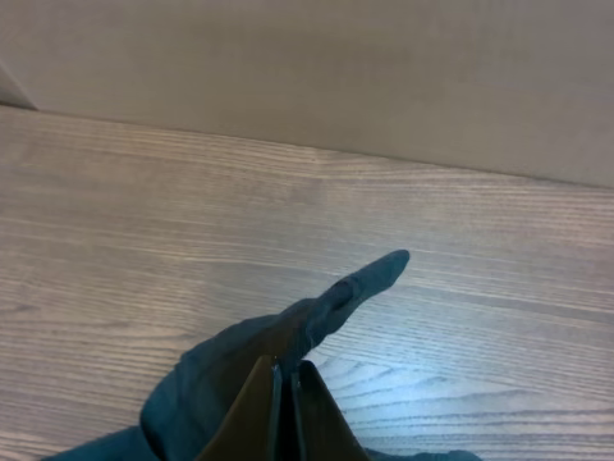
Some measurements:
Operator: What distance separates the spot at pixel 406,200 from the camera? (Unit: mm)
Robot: Approximately 511 mm.
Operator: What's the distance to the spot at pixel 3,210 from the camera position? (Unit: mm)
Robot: Roughly 479 mm.
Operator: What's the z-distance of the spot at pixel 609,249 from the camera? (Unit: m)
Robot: Its depth is about 0.497 m.
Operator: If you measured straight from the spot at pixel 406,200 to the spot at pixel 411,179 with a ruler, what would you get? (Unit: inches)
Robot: 1.2 in or so.
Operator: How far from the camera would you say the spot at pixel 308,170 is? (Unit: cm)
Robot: 52.2 cm, roughly.
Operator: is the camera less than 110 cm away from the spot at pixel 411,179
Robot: yes
